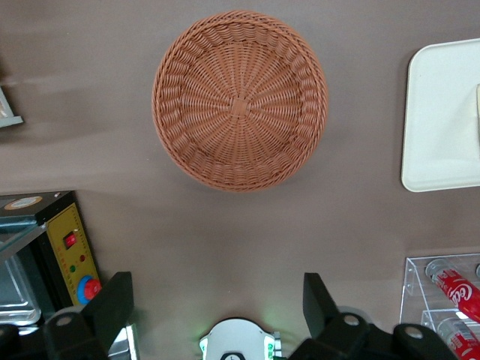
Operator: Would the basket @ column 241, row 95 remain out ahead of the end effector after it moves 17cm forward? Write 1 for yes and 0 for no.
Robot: 1
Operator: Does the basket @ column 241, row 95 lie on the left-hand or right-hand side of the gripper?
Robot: right
